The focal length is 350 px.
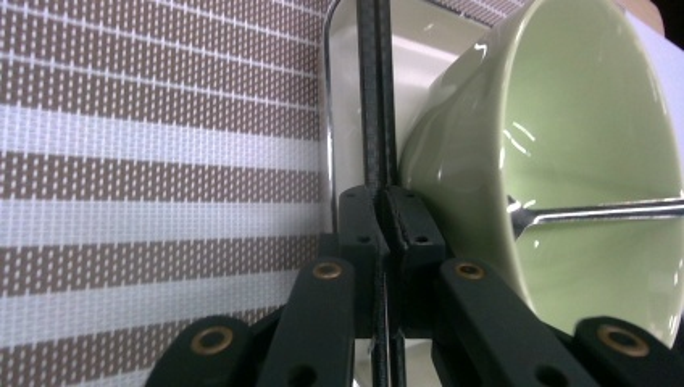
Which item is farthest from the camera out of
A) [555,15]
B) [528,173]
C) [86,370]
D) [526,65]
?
[528,173]

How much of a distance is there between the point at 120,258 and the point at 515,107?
0.518ft

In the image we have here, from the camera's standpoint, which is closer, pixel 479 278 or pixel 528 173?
pixel 479 278

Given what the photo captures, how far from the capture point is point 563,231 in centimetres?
16.0

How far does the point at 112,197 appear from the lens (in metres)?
0.093

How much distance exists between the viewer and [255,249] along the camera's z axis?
0.368ft

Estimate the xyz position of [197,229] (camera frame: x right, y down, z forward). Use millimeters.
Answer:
(-43, 11, 103)

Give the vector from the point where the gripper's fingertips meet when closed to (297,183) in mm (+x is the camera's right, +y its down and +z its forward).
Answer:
(-25, -11, 9)

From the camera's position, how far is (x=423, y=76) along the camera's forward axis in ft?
0.519

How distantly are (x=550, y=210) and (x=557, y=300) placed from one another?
0.120 ft

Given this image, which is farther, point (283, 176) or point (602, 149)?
point (602, 149)

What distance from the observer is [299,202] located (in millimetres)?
122

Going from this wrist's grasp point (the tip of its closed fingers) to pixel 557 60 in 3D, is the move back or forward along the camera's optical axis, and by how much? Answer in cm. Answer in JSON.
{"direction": "forward", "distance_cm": 2.0}

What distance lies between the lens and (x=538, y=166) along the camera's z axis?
0.165 m

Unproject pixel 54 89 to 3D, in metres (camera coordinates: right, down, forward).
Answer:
(-0.073, -0.026, 0.088)

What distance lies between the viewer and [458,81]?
0.299 feet

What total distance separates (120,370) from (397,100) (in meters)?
0.132

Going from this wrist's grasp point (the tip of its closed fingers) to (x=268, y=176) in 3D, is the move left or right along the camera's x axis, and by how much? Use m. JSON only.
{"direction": "left", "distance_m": 0.034}

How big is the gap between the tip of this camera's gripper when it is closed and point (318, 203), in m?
0.022

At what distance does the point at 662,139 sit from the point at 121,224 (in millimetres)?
196

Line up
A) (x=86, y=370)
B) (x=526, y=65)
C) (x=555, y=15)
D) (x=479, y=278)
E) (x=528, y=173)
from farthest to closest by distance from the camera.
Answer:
(x=528, y=173) > (x=526, y=65) > (x=555, y=15) > (x=86, y=370) > (x=479, y=278)

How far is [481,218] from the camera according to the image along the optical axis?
78 mm

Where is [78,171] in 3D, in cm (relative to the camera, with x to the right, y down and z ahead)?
(-6.8, -0.6, 8.9)

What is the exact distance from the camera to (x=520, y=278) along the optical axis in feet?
0.212

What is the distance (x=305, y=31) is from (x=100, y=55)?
0.219 ft

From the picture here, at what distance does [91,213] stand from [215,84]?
51mm

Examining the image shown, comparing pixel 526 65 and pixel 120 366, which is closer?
pixel 120 366
